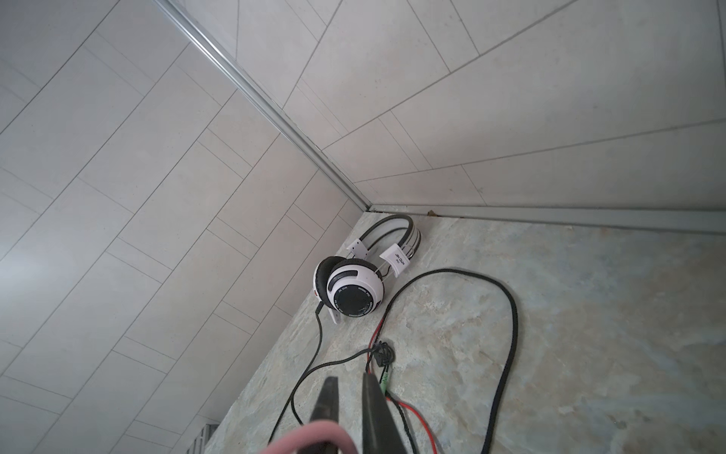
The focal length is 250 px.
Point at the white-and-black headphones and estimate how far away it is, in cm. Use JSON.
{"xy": [346, 279], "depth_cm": 41.5}
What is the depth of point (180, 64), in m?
0.576
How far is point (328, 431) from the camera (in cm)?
6.8
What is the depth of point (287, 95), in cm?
56.9
